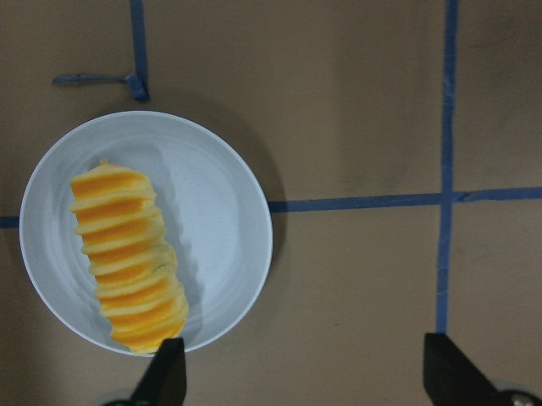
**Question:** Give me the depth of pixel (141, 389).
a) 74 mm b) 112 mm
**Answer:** b

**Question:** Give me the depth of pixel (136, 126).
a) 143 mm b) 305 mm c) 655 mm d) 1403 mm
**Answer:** b

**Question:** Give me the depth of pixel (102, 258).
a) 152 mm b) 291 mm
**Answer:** b

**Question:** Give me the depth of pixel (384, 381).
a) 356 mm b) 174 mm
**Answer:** a

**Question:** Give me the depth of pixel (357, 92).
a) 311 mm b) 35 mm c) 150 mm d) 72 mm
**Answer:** a

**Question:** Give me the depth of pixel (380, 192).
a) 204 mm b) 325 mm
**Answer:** b

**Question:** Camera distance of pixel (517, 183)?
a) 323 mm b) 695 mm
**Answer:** a

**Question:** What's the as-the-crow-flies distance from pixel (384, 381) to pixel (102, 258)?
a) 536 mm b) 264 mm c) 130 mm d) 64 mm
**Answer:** b

